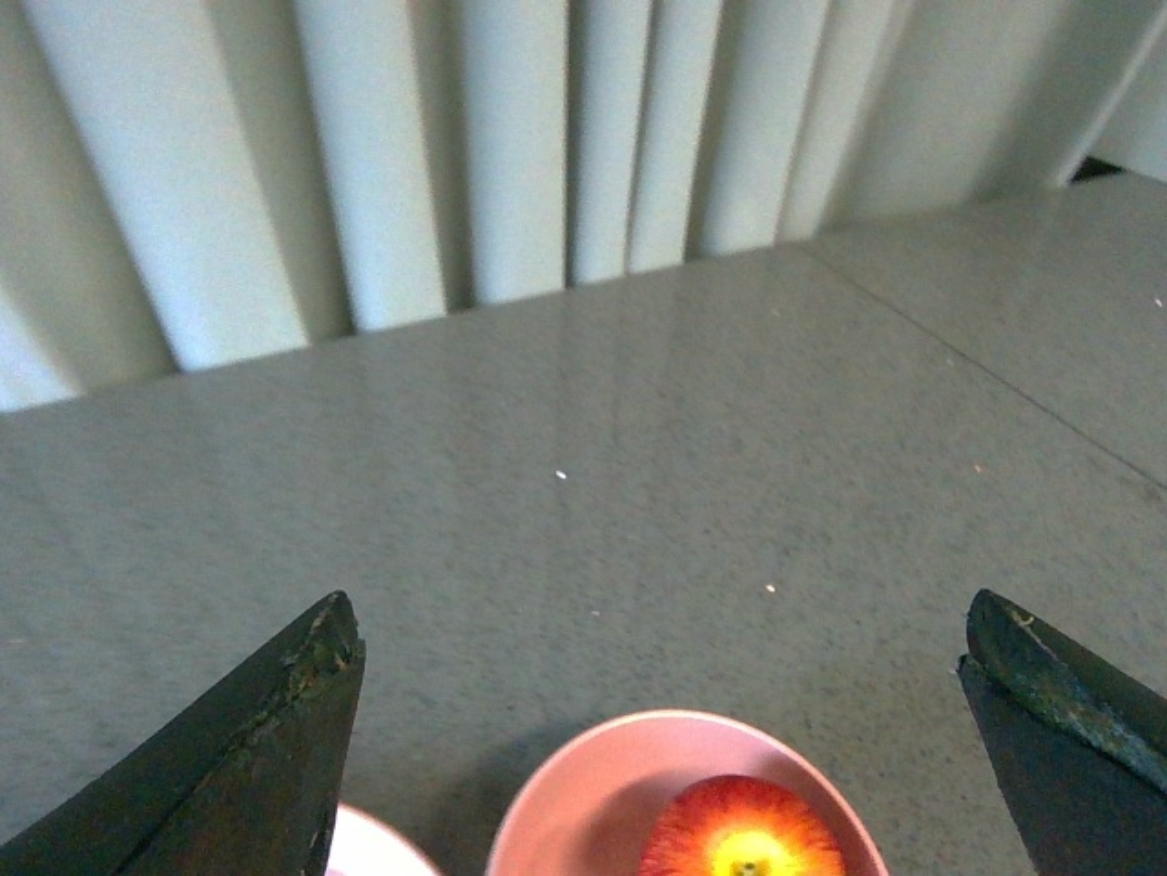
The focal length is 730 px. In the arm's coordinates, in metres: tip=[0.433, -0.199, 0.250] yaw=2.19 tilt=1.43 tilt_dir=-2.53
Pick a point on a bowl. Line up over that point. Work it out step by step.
Bowl: at (584, 805)
Where the gripper would land: below the image
Error right in the image ≈ 0.005 m
Error up in the image ≈ 0.063 m
Image right, in the arm's axes = (cos(yaw), sin(yaw)) = (cos(2.19), sin(2.19)) = (-0.580, 0.814)
Image up, in the arm's axes = (-sin(yaw), cos(yaw)) = (-0.814, -0.580)
Move = error right · image right + error up · image up = 0.005 · (-0.580, 0.814) + 0.063 · (-0.814, -0.580) = (-0.054, -0.032) m
Goal = tip + move = (0.433, -0.199) + (-0.054, -0.032) = (0.379, -0.231) m
Length of the move = √((-0.054)² + (-0.032)²) = 0.063 m
Lined up to begin with (within 0.02 m)? 0.063 ≥ 0.02, so no
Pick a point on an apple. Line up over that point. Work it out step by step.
Apple: at (743, 834)
Where the gripper would land: below the image
Error right in the image ≈ 0.055 m
Error up in the image ≈ 0.042 m
Image right, in the arm's axes = (cos(yaw), sin(yaw)) = (cos(2.19), sin(2.19)) = (-0.580, 0.814)
Image up, in the arm's axes = (-sin(yaw), cos(yaw)) = (-0.814, -0.580)
Move = error right · image right + error up · image up = 0.055 · (-0.580, 0.814) + 0.042 · (-0.814, -0.580) = (-0.066, 0.020) m
Goal = tip + move = (0.433, -0.199) + (-0.066, 0.020) = (0.367, -0.179) m
Length of the move = √((-0.066)² + 0.020²) = 0.069 m
Lined up to begin with (within 0.02 m)? 0.069 ≥ 0.02, so no
